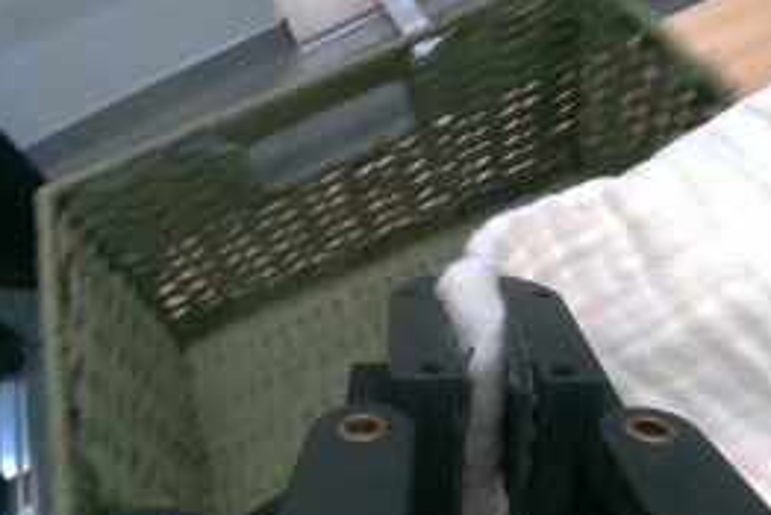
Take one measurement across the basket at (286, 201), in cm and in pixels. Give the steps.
Real span ≈ 25.4 cm
Edges: (49, 390), (727, 98)
Span in pixels = √((727 - 49)² + (390 - 98)²) = 738 px
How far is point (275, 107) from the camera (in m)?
0.286
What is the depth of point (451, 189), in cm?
35.7
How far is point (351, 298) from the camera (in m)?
0.352
